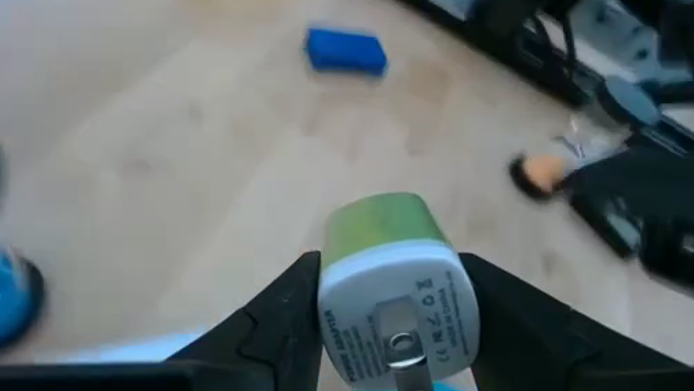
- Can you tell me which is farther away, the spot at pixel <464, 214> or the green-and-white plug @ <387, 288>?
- The spot at pixel <464, 214> lies farther out.
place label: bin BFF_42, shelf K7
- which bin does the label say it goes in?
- bin BFF_42
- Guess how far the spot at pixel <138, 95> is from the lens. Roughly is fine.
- It's roughly 262 millimetres from the lens.
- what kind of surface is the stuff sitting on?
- It's a light wood-look surface.
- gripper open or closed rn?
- closed on an object
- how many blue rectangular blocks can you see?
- There is one blue rectangular block.
